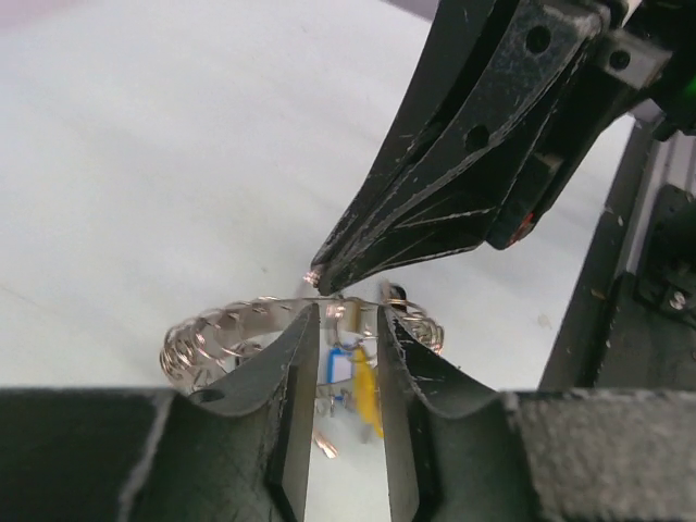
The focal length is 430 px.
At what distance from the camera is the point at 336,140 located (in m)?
0.491

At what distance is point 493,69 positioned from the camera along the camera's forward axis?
0.140 metres

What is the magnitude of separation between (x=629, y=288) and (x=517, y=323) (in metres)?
0.135

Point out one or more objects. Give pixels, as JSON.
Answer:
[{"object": "keyring", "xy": [218, 327]}]

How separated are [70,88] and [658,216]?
26.84 inches

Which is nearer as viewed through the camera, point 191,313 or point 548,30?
point 548,30

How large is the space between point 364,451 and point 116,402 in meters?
0.299

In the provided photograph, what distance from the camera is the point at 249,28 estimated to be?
0.597 meters

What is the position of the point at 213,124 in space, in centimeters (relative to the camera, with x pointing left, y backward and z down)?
(15.6, -47.7, -15.7)

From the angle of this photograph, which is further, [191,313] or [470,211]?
[191,313]

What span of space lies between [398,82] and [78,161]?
0.398 meters

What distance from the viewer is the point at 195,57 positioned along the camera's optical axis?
1.775 ft

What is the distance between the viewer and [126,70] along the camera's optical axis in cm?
50.7

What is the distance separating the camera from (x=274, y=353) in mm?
99

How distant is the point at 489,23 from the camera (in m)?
0.141

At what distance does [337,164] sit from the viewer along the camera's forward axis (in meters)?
0.469

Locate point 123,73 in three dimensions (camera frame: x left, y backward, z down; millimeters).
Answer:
(273, -504, -228)

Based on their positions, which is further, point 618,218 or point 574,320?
point 618,218
